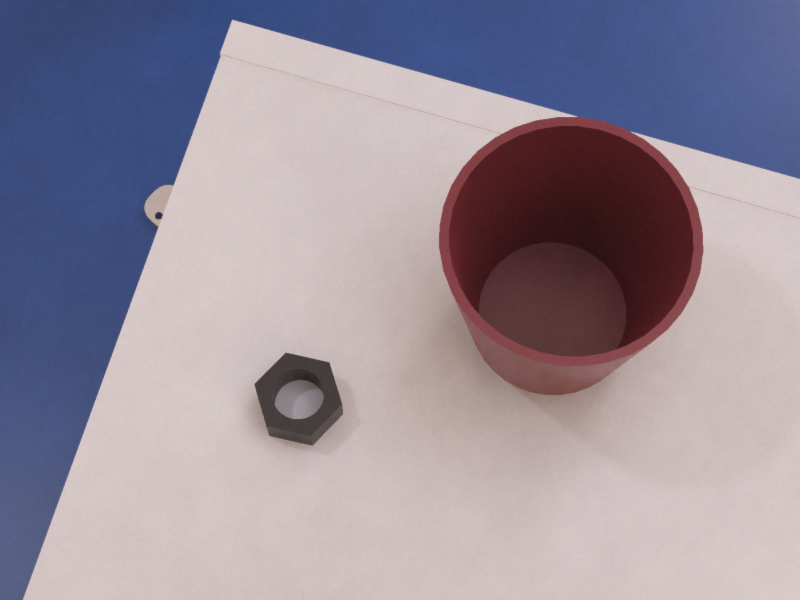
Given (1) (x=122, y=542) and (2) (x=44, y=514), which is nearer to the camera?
(1) (x=122, y=542)

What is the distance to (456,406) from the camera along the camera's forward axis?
65.4 centimetres

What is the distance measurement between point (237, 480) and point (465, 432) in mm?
77

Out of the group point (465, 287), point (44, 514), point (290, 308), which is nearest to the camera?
point (465, 287)

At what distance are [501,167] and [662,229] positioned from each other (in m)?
0.05

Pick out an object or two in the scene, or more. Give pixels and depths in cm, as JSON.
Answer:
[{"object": "nut", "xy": [288, 374], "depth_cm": 64.7}]

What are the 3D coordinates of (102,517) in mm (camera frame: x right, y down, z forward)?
(-97, 71, 642)

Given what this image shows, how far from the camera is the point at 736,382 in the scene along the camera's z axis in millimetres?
656

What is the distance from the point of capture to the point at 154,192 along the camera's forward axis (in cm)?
96.7

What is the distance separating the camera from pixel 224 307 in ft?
2.18

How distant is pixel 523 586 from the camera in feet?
2.08

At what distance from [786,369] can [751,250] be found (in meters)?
0.04

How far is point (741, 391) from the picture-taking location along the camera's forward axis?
65.5cm

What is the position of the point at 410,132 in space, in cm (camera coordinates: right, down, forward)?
(0.4, -5.8, 68.3)

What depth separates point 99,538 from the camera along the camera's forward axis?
2.100 ft

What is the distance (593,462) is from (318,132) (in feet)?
0.49

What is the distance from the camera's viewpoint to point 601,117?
3.228ft

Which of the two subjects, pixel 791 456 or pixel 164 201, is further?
pixel 164 201
